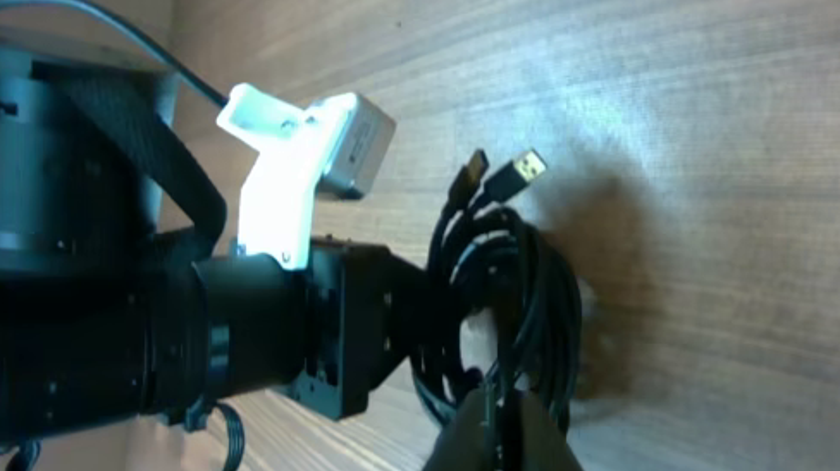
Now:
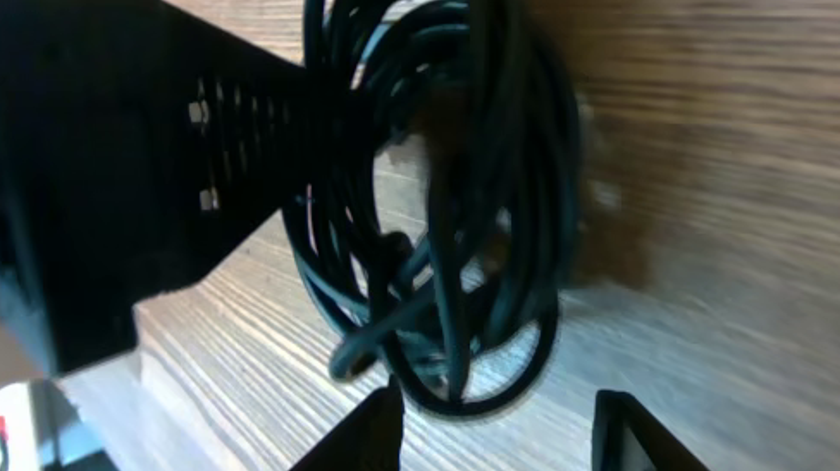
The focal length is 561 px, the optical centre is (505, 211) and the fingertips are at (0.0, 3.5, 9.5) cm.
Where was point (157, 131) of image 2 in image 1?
[382, 308]
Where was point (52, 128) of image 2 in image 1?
[353, 307]
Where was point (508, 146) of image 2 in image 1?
[544, 316]
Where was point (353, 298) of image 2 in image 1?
[446, 402]
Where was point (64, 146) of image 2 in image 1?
[355, 315]
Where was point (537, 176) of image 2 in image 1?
[561, 330]
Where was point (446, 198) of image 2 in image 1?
[507, 345]
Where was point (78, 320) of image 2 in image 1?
[349, 394]
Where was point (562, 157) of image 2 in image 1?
[570, 326]
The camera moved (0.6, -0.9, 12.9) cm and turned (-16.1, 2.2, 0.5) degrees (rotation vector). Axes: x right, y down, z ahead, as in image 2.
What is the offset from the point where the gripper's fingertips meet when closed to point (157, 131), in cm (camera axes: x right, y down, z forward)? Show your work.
Match in image 1: (382, 308)
Lens distortion: small
Without the rotation = (382, 308) rotated by (16.1, -2.2, -0.5) degrees = (360, 150)
Disparity in x = 360 - 157 = 203 px
Pixels from centre = 360 - 505 = -145 px
Depth = (focal length · move right - pixels from centre · move ahead) / disparity = (561 · 0.6 - (-145) · 12.9) / 203 = (336.6 - (-1870.5)) / 203 = 2207.1 / 203 = 10.9 cm
Right of the camera = (x - centre x) · depth / focal length = (157 - 505) · 10.9 / 561 = -6.8 cm
Down from the camera = (y - centre y) · depth / focal length = (131 - 211) · 10.9 / 561 = -1.6 cm
Offset = (right, down, depth) - fingertips = (-6.8, -1.6, 10.9) - (0.0, 3.5, 9.5) = (-6.8, -5.1, 1.4) cm
Would closing now pinch that exact spot? no
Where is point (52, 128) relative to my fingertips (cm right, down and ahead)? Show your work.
Match in image 1: (353, 307)
Lens distortion: small
Without the rotation = (353, 307) rotated by (16.1, -2.2, -0.5) degrees = (331, 150)
Disparity in x = 331 - 52 = 279 px
Pixels from centre = 331 - 505 = -174 px
Depth = (focal length · move right - pixels from centre · move ahead) / disparity = (561 · 0.6 - (-174) · 12.9) / 279 = (336.6 - (-2244.6)) / 279 = 2581.2 / 279 = 9.3 cm
Right of the camera = (x - centre x) · depth / focal length = (52 - 505) · 9.3 / 561 = -7.5 cm
Down from the camera = (y - centre y) · depth / focal length = (128 - 211) · 9.3 / 561 = -1.4 cm
Offset = (right, down, depth) - fingertips = (-7.5, -1.4, 9.3) - (0.0, 3.5, 9.5) = (-7.5, -4.9, -0.2) cm
Would closing now pinch that exact spot? no
